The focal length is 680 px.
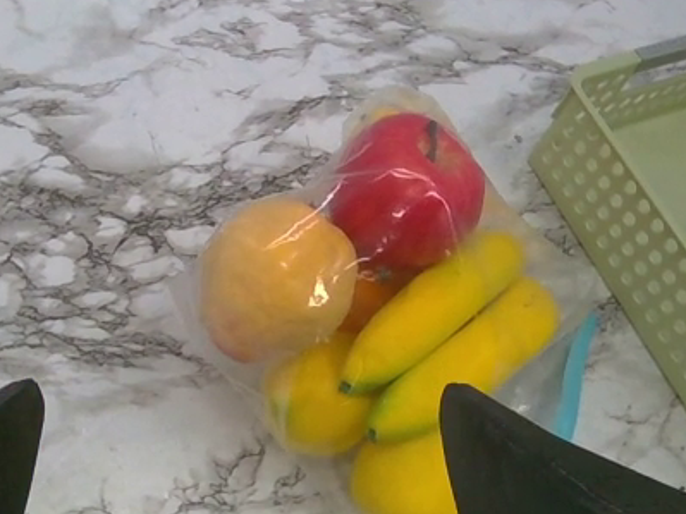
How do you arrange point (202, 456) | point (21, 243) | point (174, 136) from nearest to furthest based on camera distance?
point (202, 456) < point (21, 243) < point (174, 136)

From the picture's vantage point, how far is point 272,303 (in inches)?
11.97

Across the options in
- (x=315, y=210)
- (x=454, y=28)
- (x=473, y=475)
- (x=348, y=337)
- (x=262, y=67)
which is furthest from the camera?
(x=454, y=28)

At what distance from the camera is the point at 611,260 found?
1.597 feet

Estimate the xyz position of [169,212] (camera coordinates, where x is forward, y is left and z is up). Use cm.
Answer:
(44.3, 11.6, 3.0)

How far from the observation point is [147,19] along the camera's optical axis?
0.516 m

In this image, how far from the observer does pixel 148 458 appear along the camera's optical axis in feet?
1.202

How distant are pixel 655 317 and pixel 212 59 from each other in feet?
1.187

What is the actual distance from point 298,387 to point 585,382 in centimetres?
22.3

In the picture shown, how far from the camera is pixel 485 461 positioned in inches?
4.70

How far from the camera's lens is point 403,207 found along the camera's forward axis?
1.051 feet

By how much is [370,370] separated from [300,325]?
44 millimetres

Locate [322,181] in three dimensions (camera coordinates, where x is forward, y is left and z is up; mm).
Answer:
(345, 11, 38)

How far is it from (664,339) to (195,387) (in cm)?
30.9

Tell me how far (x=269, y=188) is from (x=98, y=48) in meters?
0.168

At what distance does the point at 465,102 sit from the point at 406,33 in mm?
78

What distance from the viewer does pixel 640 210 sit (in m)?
0.450

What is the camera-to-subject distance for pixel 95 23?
503mm

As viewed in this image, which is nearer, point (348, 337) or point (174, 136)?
point (348, 337)

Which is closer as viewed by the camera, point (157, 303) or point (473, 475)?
point (473, 475)

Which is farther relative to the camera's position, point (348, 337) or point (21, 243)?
point (21, 243)

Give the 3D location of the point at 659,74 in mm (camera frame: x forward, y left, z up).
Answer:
(581, -252, 145)

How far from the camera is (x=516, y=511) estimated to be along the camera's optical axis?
4.11 inches
